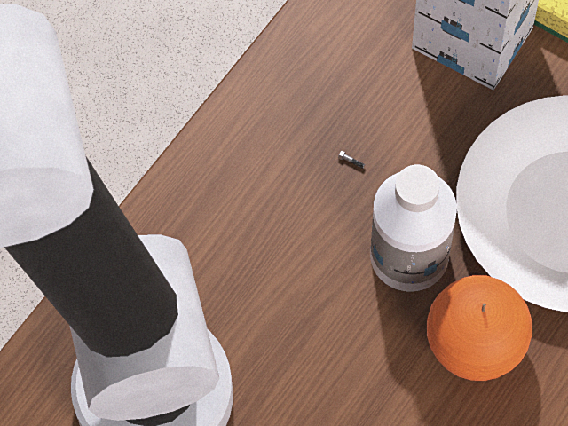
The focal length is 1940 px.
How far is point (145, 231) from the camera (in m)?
1.45
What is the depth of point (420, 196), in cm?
131.9
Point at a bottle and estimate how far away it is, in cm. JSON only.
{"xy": [412, 229], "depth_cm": 133.8}
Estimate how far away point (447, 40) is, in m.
1.46
